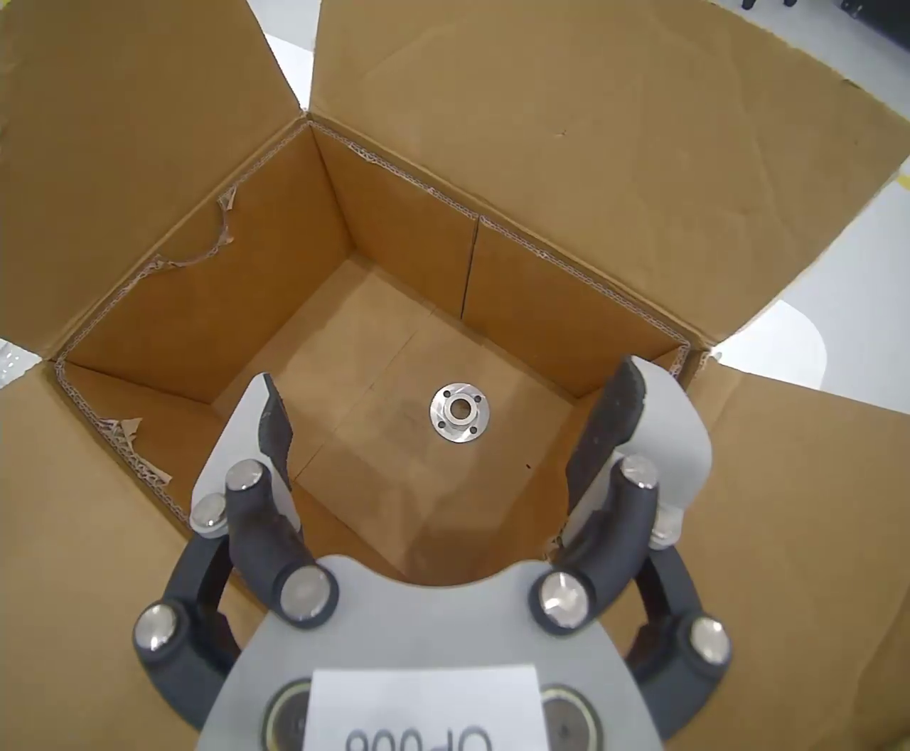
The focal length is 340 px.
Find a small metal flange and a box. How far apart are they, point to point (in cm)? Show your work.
Small metal flange: pixel (459, 407), depth: about 33.2 cm
Box: pixel (510, 199), depth: about 19.6 cm
Gap in the image plane: about 14.1 cm
Depth gap = 33.2 - 19.6 = 13.6 cm
Straight-line distance = sqrt(gap in the image plane^2 + depth gap^2) = sqrt(14.1^2 + 13.6^2) = 19.6 cm
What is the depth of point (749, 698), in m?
0.105
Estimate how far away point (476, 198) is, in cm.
20.8
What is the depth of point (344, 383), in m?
0.341
